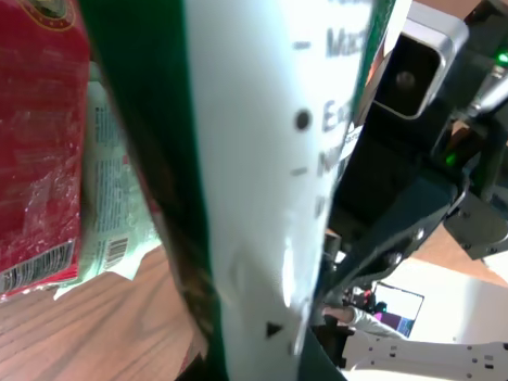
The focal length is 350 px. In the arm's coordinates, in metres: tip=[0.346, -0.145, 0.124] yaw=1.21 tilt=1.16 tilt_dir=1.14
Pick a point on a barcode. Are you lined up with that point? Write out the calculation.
Barcode: pixel (51, 262)
Going straight down, the gripper lands at: (4, 218)
Gap right in the image ≈ 0.014 m
Gap up in the image ≈ -0.035 m
Image right, in the arm's axes = (cos(yaw), sin(yaw)) = (cos(1.21), sin(1.21)) = (0.353, 0.936)
Image up, in the arm's axes = (-sin(yaw), cos(yaw)) = (-0.936, 0.353)
Move = gap right * image right + gap up * image up = 0.014 * (0.353, 0.936) + (-0.035) * (-0.936, 0.353) = (0.038, 0.001) m
New position = tip + move = (0.346, -0.145) + (0.038, 0.001) = (0.384, -0.144) m
Distance to move = sqrt(0.038^2 + 0.001^2) = 0.038 m
Lined up (within 0.02 m)? 0.038 >= 0.02, so no
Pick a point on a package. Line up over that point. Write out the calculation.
Package: pixel (121, 236)
Going straight down, the gripper lands at: (4, 218)
Gap right in the image ≈ 0.055 m
Gap up in the image ≈ -0.050 m
Image right, in the arm's axes = (cos(yaw), sin(yaw)) = (cos(1.21), sin(1.21)) = (0.353, 0.936)
Image up, in the arm's axes = (-sin(yaw), cos(yaw)) = (-0.936, 0.353)
Move = gap right * image right + gap up * image up = 0.055 * (0.353, 0.936) + (-0.050) * (-0.936, 0.353) = (0.066, 0.034) m
New position = tip + move = (0.346, -0.145) + (0.066, 0.034) = (0.412, -0.111) m
Distance to move = sqrt(0.066^2 + 0.034^2) = 0.074 m
Lined up already (within 0.02 m)? 0.074 >= 0.02, so no
